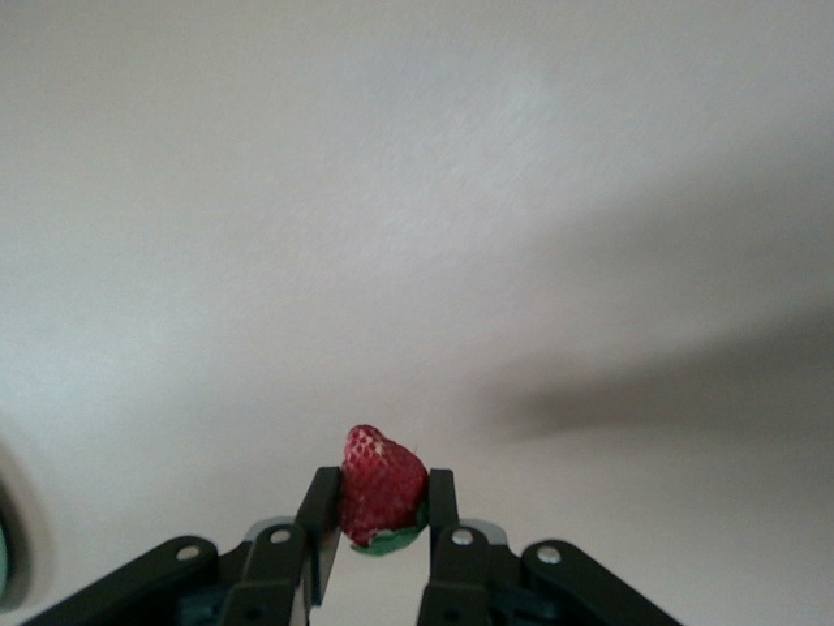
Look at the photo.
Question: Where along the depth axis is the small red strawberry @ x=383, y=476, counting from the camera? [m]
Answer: 0.142

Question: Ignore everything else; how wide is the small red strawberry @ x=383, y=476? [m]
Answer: 0.025

